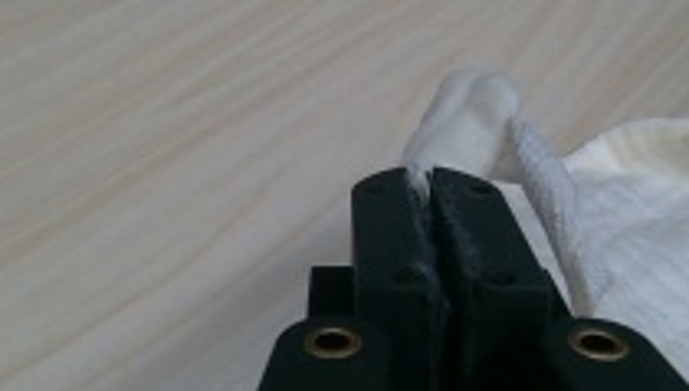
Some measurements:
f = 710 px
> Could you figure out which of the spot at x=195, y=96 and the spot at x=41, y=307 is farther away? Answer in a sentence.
Between the spot at x=41, y=307 and the spot at x=195, y=96, the one that lies farther from the camera is the spot at x=195, y=96.
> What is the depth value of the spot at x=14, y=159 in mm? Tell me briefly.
The camera is separated from the spot at x=14, y=159 by 232mm.
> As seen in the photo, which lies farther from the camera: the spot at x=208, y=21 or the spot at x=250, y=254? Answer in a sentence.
Of the two, the spot at x=208, y=21 and the spot at x=250, y=254, the farther is the spot at x=208, y=21.
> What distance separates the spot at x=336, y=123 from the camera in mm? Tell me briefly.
The spot at x=336, y=123 sits 243mm from the camera.
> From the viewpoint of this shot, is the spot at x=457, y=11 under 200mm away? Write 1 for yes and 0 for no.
0
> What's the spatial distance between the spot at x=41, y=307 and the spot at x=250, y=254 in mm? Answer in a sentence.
distance from the spot at x=41, y=307 to the spot at x=250, y=254 is roughly 60mm
